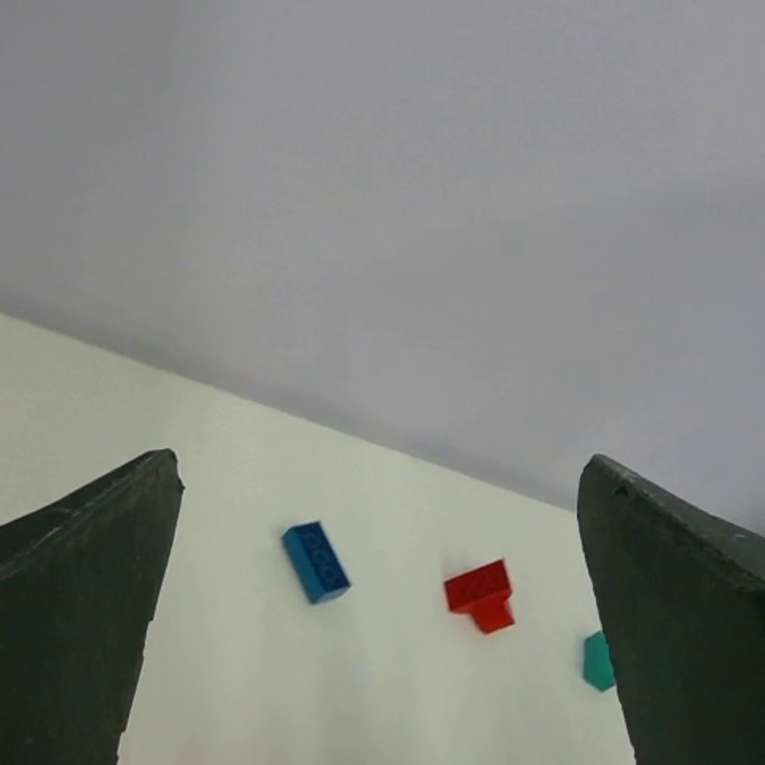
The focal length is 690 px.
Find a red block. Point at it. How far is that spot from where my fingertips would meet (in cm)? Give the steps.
Where the fingertips would meet: at (371, 472), depth ≈ 14.9 cm
Red block: at (480, 588), depth ≈ 64.3 cm
Forward = object depth - fingertip depth = 64.3 - 14.9 = 49.4 cm
Right of the fingertips ≈ 10.2 cm
Down from the fingertips ≈ 17.4 cm
Straight-line distance = sqrt(forward^2 + right^2 + down^2) = sqrt(49.4^2 + 10.2^2 + 17.4^2) = 53.4 cm
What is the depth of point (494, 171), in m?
0.56
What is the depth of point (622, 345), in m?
0.70
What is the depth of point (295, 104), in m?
0.50
